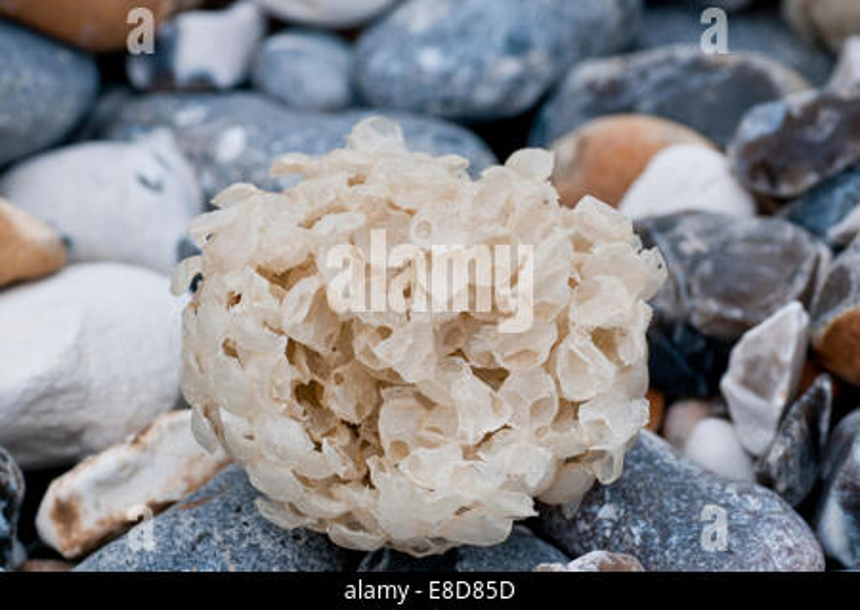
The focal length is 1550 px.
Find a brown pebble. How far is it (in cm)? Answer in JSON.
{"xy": [612, 155], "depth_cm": 32.1}
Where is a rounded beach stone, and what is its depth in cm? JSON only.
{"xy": [667, 90], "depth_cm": 34.1}
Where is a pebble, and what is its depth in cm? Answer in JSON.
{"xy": [268, 132], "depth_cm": 33.0}
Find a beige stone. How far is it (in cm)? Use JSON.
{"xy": [125, 484], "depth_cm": 26.2}
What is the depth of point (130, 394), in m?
0.276
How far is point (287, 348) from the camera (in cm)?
23.7
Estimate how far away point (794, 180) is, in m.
0.301
